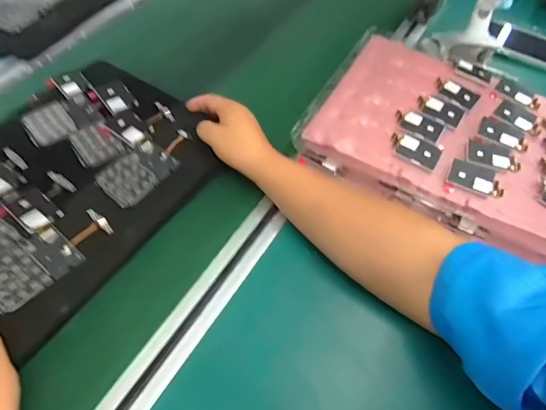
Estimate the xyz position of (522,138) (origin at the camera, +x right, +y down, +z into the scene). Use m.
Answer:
(0.297, -0.079, 0.440)

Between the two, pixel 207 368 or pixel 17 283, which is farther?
pixel 207 368

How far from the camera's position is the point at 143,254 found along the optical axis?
40.7 centimetres

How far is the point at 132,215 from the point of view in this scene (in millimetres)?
414

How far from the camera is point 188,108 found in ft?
1.593

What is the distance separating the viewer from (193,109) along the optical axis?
0.481 meters

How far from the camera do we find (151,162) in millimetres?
443

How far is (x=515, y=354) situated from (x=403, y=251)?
0.119 metres

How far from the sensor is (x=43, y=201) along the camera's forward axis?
0.411 meters

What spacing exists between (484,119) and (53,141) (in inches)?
20.43

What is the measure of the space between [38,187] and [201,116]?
19.7 cm

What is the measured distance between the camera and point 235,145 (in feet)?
1.364

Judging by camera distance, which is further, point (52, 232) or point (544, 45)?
point (544, 45)

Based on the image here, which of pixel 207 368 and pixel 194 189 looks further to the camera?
pixel 207 368

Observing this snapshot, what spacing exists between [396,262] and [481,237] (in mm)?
114

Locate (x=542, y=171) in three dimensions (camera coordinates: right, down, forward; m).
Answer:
(0.305, -0.038, 0.417)

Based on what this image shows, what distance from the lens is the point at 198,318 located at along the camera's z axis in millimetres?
376

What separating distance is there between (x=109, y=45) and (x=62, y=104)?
0.229m

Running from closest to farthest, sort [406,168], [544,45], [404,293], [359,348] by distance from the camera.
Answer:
[404,293]
[406,168]
[359,348]
[544,45]

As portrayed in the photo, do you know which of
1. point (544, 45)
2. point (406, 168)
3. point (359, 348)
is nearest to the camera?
point (406, 168)

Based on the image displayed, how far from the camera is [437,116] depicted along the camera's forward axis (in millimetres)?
457

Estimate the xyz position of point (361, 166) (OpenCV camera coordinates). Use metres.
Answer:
(0.100, -0.044, 0.425)

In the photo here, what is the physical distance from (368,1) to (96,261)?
0.557 metres
